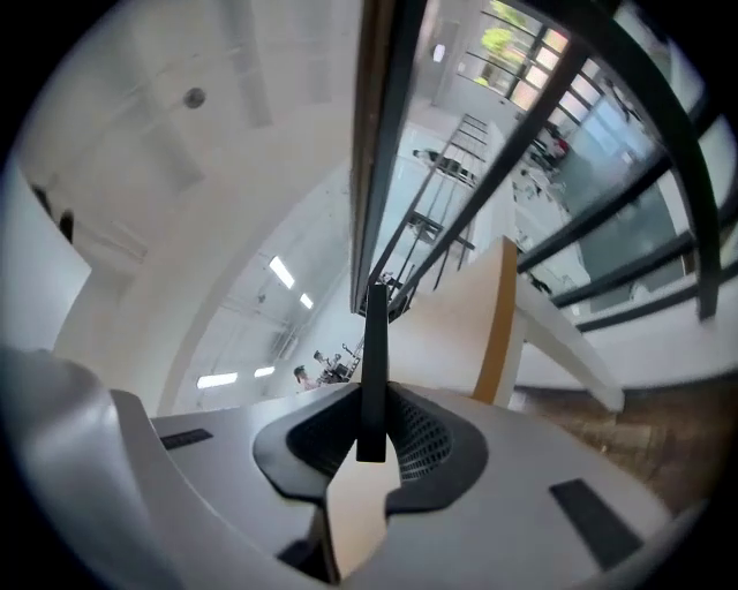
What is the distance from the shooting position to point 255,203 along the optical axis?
158.2 centimetres

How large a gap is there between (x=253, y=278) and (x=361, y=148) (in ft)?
14.56

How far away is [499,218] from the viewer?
7.084ft

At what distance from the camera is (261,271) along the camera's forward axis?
3856 mm

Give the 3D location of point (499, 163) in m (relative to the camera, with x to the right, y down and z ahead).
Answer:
(0.188, -0.198, 0.187)

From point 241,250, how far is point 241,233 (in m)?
0.20

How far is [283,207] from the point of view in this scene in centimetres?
171.4

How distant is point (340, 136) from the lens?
2249mm

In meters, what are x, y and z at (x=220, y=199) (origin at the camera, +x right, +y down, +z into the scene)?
(-1.678, -1.066, 1.422)

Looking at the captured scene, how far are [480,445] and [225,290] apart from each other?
2041 millimetres

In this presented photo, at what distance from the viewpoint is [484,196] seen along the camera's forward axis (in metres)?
0.25

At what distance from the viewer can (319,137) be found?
2.08m

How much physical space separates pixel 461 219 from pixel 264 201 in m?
2.10

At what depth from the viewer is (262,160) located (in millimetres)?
1673

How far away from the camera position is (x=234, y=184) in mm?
1491

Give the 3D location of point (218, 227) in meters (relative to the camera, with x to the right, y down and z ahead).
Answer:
(-1.620, -0.722, 1.414)
